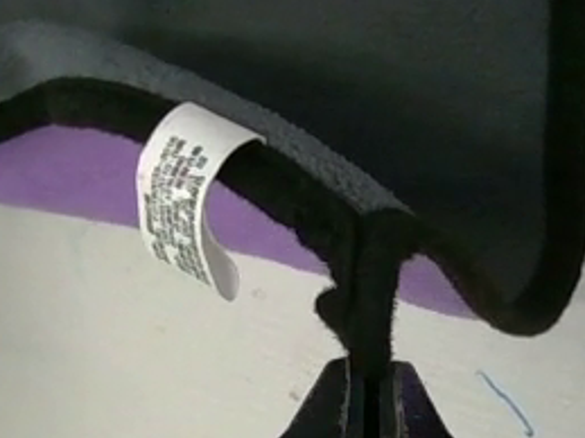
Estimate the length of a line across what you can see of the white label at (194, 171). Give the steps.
True size ≈ 3.0 cm
Edges: (181, 269), (204, 108)
Apparent size = √((204 − 181)² + (269 − 108)²) = 163 px
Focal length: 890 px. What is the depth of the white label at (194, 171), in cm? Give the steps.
Depth = focal length × true size / apparent size = 890 × 3.0 / 163 = 16.4 cm
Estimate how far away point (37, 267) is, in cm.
33.4
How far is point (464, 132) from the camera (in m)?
0.23
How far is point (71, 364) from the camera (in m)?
0.34
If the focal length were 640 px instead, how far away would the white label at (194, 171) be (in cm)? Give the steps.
Depth = focal length × true size / apparent size = 640 × 3.0 / 163 = 11.8 cm
